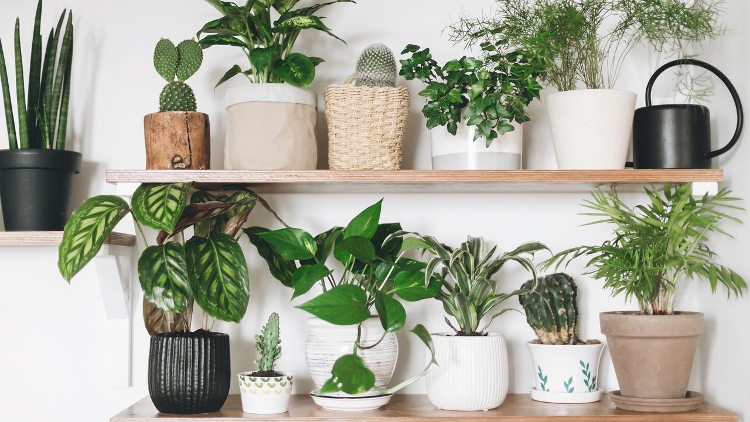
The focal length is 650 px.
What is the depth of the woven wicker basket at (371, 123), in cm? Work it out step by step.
Edge pixels: (351, 77), (351, 170)
True span ~ 17.1 cm
Span in the image = 170 - 77 = 93 px
Distance from the camera = focal length * true span / span in the image = 650 * 17.1 / 93 = 119.5 cm
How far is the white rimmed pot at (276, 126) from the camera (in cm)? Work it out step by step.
Edge pixels: (226, 126), (316, 126)
True span ~ 16.7 cm
Span in the image = 316 - 226 = 90 px
Distance from the camera = focal length * true span / span in the image = 650 * 16.7 / 90 = 120.6 cm
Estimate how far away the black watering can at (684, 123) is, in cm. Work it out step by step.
Edge pixels: (633, 117), (744, 118)
True span ~ 20.3 cm
Span in the image = sqrt((744 - 633)**2 + (118 - 117)**2) = 111 px
Distance from the camera = focal length * true span / span in the image = 650 * 20.3 / 111 = 118.9 cm
